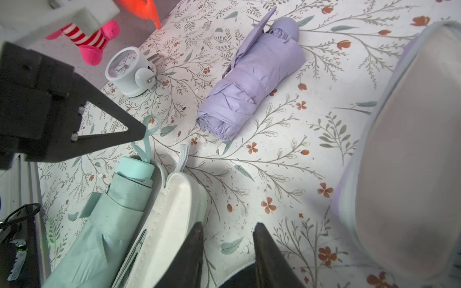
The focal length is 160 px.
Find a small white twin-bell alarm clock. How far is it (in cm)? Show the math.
Position in the image: (130, 71)
Opposite edges: (117, 87), (146, 58)
Size in the image = √((146 - 117)² + (87 - 58)²) = 41 px
Actual size ≈ 7.7 cm
Depth = focal length × actual size / size in the image = 160 × 7.7 / 41 = 30.0 cm
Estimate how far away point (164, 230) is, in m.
0.174
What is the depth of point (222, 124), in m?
0.187
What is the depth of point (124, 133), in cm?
15.7
